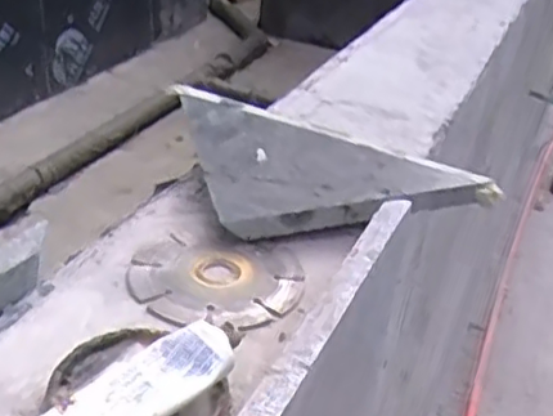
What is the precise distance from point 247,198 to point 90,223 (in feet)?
6.462

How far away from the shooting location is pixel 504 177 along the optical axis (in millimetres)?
2669

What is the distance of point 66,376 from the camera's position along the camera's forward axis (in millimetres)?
396

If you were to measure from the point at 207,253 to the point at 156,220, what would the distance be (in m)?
0.055

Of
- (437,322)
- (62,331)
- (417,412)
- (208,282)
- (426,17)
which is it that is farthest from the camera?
(437,322)

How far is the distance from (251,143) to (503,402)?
1.699 metres

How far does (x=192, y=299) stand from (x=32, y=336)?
0.091 meters

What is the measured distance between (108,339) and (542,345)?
191.6cm

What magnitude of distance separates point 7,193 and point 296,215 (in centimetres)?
212.1

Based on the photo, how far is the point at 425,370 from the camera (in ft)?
6.495

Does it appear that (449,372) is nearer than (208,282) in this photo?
No

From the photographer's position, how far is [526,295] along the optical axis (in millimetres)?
2338

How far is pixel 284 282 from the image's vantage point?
492mm

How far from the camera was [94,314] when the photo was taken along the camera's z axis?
449mm

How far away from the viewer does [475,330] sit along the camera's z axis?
2.188 meters

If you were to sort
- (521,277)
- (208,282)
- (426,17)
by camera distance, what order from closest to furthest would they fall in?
(208,282), (426,17), (521,277)

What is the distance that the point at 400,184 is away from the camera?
1.773 ft

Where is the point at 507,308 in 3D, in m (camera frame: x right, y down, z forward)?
(0.696, 0.303, 2.291)

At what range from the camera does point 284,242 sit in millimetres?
523

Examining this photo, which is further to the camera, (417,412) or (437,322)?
(437,322)

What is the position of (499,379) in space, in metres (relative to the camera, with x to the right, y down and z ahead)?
(0.620, 0.476, 2.118)

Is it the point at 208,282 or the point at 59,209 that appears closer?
the point at 208,282

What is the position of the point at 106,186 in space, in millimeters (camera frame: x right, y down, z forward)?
(-590, -77, 2708)
